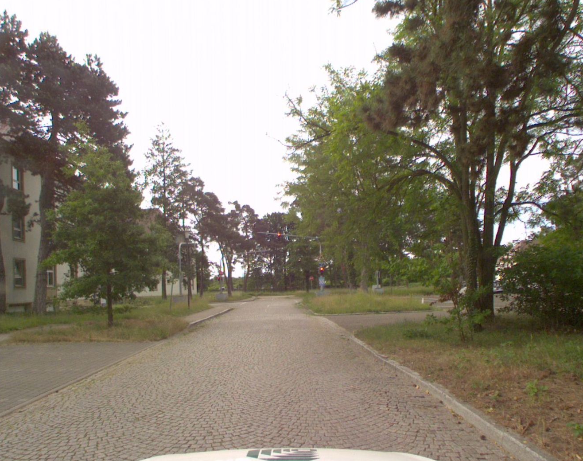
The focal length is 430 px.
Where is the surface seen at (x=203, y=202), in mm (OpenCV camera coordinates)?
(-12460, -3699, 60547)

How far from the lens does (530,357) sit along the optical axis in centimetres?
643

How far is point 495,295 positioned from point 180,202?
169ft

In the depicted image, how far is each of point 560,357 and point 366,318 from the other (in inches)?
530

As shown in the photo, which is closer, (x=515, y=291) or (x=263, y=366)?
(x=263, y=366)

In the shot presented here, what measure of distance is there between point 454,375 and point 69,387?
21.4ft

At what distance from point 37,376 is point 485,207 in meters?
12.1

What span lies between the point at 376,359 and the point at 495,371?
11.8 ft

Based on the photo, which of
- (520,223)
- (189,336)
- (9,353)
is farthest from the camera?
(189,336)

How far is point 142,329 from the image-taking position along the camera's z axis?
48.6ft

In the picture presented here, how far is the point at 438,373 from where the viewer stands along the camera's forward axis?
21.5 ft

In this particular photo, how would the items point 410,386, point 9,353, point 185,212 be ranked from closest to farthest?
point 410,386, point 9,353, point 185,212

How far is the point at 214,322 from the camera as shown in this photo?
2090 cm

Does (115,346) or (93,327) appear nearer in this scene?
(115,346)

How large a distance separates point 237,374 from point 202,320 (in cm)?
1472

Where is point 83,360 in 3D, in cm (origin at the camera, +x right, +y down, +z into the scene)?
(-529, 325, 1039)

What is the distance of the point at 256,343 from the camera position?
11889 millimetres

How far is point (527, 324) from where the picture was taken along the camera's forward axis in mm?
11791

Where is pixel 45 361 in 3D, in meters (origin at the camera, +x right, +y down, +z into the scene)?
(-6.18, 3.21, 10.19)

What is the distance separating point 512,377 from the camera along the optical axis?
18.6ft

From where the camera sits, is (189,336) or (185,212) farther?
(185,212)

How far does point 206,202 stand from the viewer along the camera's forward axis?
60999 millimetres

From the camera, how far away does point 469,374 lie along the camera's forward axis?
600 centimetres
